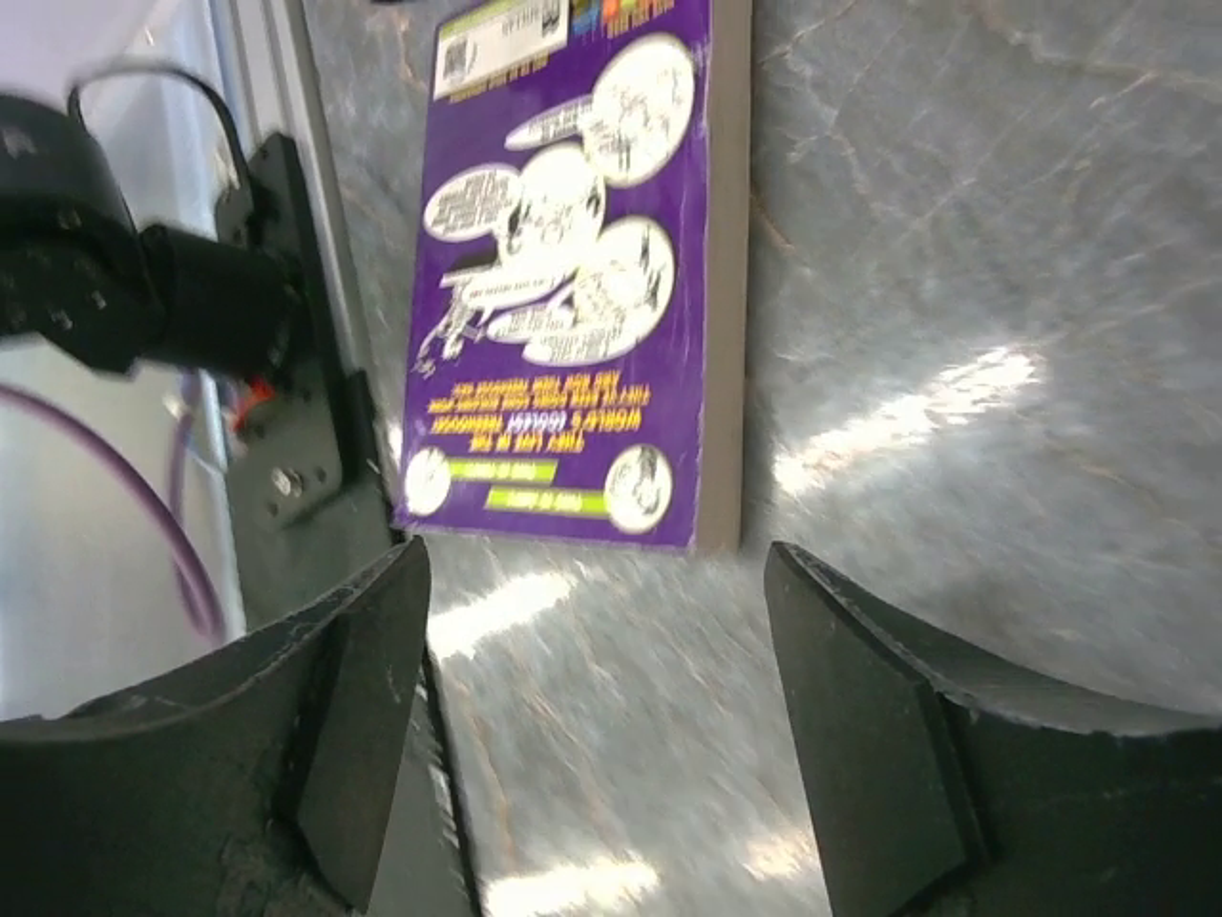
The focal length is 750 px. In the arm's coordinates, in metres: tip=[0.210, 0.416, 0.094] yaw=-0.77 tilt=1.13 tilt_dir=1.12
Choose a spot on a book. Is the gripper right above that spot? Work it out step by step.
Book: pixel (575, 409)
Spot straight below the gripper: (755, 568)
Error right in the image ≈ -0.046 m
Error up in the image ≈ 0.049 m
Image right, in the arm's axes = (cos(yaw), sin(yaw)) = (cos(-0.77), sin(-0.77)) = (0.718, -0.696)
Image up, in the arm's axes = (-sin(yaw), cos(yaw)) = (0.696, 0.718)
Move = error right × image right + error up × image up = -0.046 × (0.718, -0.696) + 0.049 × (0.696, 0.718) = (0.001, 0.067) m
Goal = tip + move = (0.210, 0.416) + (0.001, 0.067) = (0.211, 0.483) m
Distance to move = √(0.001² + 0.067²) = 0.067 m
Lined up (within 0.02 m)? 0.067 ≥ 0.02, so no
